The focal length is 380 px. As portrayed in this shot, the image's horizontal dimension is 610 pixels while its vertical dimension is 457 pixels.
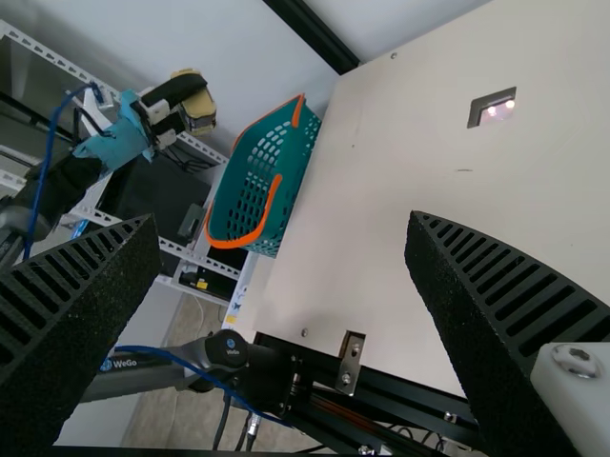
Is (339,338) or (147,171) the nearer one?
(339,338)

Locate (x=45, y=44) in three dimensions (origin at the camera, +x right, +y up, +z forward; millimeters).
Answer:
(-875, 619, 1244)

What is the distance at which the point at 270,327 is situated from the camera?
26.82 inches

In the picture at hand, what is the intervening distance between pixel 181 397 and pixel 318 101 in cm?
207.2

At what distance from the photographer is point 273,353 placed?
60.4 centimetres

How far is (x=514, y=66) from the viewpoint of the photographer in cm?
51.5

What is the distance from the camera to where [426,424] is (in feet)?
1.37

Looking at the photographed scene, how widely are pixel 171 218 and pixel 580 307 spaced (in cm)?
135.2

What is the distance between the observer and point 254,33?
91.1cm

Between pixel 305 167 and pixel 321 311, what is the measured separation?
0.35 metres

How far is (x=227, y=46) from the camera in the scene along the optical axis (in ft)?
3.22

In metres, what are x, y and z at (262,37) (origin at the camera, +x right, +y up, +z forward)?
(-0.106, 0.468, 0.913)

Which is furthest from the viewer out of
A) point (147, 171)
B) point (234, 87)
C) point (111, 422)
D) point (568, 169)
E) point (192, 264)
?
point (111, 422)

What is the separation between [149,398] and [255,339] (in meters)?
2.45

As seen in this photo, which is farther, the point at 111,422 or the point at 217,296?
the point at 111,422

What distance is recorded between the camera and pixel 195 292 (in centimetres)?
164.4

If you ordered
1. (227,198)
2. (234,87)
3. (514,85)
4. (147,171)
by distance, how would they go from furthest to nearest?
(147,171), (234,87), (227,198), (514,85)

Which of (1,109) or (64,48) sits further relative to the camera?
(1,109)

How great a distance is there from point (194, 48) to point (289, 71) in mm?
276

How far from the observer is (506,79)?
517mm

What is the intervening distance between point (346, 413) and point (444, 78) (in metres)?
0.54

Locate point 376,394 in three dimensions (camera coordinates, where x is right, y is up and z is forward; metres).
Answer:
(0.091, -0.213, 0.475)

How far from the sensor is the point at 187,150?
146.8 cm
